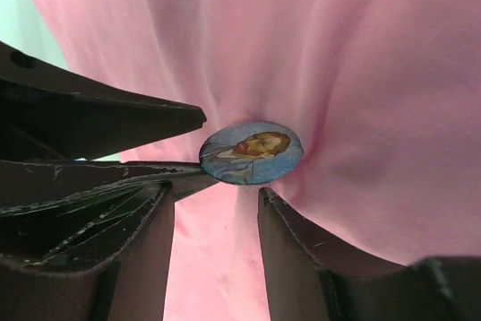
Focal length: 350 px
1. Forward gap along the tool axis between gripper tips and the cloth at (360, 44)? [millimetres]
23 mm
2. Could you work out how far sideways the hand has to go to line up with the cloth at (360, 44)? [millimetres]
50 mm to the right
